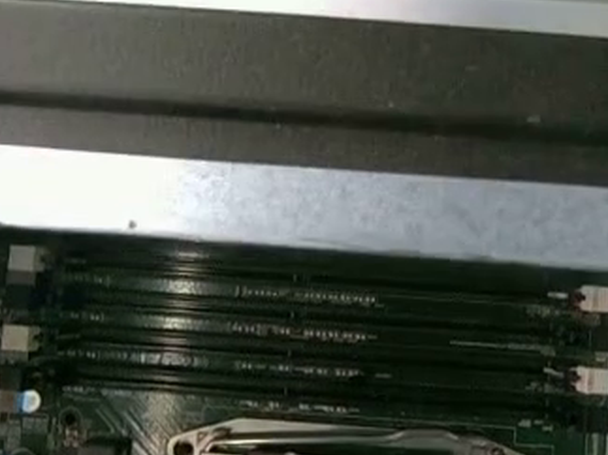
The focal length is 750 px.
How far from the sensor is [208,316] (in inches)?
8.25

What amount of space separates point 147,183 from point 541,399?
0.539ft

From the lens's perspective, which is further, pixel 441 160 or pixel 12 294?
pixel 12 294

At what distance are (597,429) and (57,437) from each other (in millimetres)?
145

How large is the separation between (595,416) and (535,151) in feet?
0.490

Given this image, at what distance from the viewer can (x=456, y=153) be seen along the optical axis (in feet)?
0.193

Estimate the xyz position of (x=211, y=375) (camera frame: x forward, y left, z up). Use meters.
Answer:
(0.209, 0.025, -0.040)

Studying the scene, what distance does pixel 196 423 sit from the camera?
0.687 ft

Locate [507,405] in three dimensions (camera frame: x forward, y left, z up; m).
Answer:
(0.199, -0.055, -0.048)

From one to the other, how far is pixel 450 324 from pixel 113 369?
9.3 centimetres

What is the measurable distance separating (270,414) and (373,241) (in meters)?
0.157

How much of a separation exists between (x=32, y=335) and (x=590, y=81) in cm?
17.7

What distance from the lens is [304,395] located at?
0.675ft

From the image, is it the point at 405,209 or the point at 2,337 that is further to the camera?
the point at 2,337

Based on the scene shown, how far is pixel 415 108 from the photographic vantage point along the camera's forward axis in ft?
0.191

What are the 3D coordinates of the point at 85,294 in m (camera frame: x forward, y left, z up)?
(0.211, 0.059, -0.018)

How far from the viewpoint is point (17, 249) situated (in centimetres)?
20.9

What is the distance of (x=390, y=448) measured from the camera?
20.1 centimetres

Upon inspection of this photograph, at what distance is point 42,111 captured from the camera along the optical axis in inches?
2.47

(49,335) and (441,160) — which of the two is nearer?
(441,160)

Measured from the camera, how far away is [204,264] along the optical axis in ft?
0.679
